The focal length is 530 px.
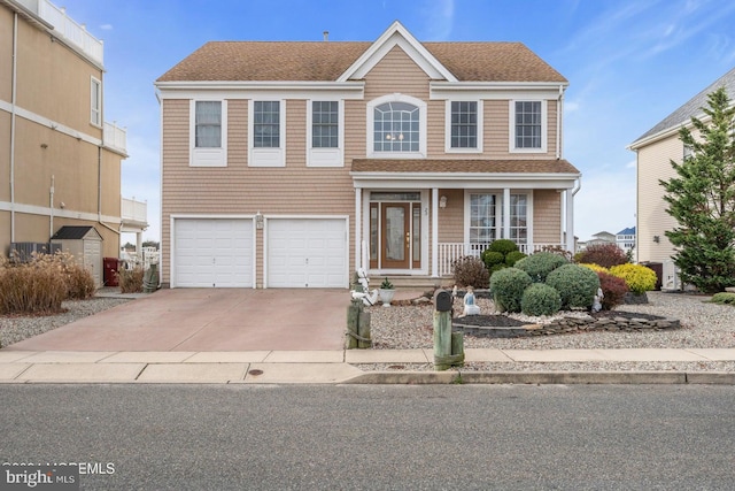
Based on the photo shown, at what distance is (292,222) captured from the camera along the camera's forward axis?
1767 centimetres

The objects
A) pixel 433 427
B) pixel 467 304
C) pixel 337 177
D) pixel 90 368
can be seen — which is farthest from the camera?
pixel 337 177

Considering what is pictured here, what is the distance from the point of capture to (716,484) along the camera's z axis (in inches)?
155

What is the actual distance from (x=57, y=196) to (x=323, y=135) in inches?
397

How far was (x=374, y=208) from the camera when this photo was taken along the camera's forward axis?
17.7 metres

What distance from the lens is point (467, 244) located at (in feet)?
55.6

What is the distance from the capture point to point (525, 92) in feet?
57.6

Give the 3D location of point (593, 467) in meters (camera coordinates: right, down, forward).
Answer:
(1.81, 1.78, 4.27)

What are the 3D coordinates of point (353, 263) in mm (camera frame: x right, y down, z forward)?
(-470, 602, 17438)

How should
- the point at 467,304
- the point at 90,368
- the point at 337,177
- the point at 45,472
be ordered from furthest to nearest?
the point at 337,177 → the point at 467,304 → the point at 90,368 → the point at 45,472

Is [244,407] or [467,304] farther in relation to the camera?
[467,304]

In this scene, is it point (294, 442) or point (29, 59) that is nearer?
point (294, 442)

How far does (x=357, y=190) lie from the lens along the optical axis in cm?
1677

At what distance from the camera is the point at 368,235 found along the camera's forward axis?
57.0 ft

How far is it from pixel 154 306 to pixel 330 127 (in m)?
7.97

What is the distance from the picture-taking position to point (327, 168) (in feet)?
57.6

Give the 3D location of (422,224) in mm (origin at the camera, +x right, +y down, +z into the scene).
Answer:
(1804, -683, 17609)

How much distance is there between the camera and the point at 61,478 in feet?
13.4

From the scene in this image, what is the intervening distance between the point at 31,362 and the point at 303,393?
4433 mm

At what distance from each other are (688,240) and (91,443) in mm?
17085

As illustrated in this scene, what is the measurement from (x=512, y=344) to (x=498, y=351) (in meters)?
0.72

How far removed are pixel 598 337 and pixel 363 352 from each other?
14.5ft

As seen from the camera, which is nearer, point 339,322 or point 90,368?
point 90,368
